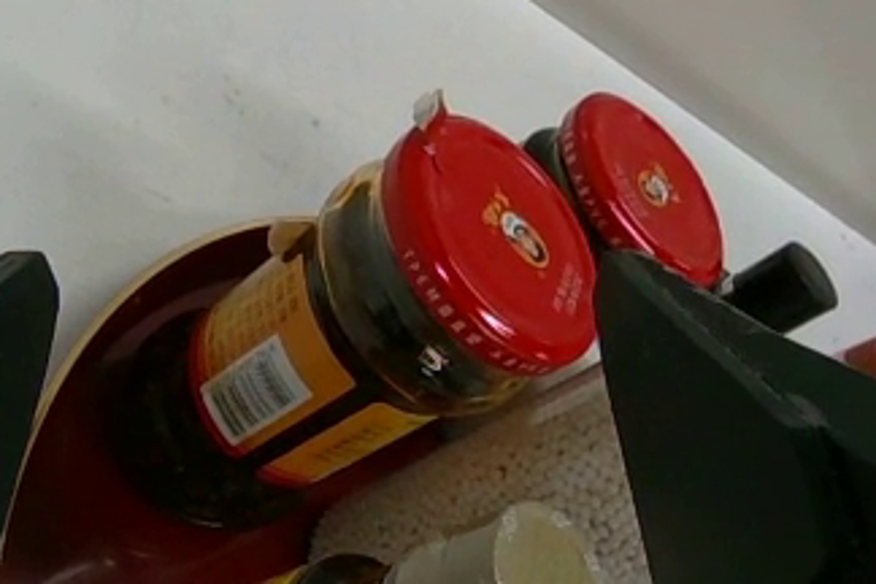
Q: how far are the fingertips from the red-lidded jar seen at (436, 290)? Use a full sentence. From the fingertips, the distance to the red-lidded jar seen at (436, 290) comes to 0.079 m.
